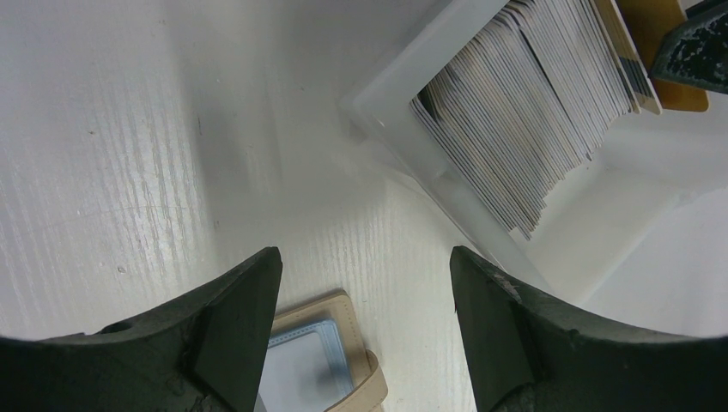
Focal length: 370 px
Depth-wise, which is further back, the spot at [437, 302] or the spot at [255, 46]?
The spot at [437, 302].

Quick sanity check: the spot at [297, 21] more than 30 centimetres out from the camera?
No.

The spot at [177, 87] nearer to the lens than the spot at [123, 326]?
No.

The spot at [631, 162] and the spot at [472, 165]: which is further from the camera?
The spot at [631, 162].

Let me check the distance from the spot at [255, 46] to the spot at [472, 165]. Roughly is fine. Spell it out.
Ten centimetres.

